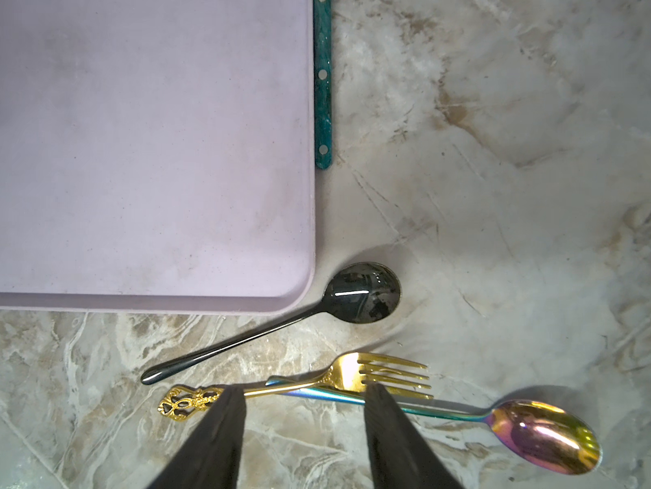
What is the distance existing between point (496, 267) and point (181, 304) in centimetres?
22.7

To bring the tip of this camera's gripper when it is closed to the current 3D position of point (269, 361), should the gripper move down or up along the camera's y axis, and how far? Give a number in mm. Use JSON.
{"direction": "down", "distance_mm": 32}

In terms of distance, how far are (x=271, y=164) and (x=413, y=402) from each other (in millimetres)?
189

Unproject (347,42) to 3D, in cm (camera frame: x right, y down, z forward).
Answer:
(1.4, -13.0, 19.1)

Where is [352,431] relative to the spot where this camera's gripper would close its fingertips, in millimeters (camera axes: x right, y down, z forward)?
(25, 79, 110)

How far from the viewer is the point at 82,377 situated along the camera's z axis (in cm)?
21.5

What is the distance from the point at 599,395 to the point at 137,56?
392 mm

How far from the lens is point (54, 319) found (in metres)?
0.214

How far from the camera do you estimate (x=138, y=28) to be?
194 mm

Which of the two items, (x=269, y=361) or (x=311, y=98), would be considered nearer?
(x=311, y=98)

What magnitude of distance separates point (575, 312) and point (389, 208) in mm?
136

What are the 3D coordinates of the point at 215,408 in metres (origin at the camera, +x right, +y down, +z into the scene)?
(-0.032, 0.045, 0.078)

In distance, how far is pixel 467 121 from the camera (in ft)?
0.622

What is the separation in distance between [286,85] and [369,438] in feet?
0.648

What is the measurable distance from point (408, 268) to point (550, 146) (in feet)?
0.379

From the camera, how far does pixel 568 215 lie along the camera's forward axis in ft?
0.621

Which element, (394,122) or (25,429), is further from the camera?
(25,429)

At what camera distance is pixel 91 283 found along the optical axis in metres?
0.207

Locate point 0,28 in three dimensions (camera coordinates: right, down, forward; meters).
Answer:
(-0.261, -0.161, 0.200)

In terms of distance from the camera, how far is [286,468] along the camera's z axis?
0.209 m

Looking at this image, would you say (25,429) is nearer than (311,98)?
No

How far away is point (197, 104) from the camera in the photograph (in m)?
0.195

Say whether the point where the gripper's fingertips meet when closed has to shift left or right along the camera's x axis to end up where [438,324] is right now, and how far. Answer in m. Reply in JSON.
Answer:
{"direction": "right", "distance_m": 0.084}

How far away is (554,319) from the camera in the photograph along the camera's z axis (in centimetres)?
19.3

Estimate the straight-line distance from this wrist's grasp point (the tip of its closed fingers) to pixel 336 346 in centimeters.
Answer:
11.0
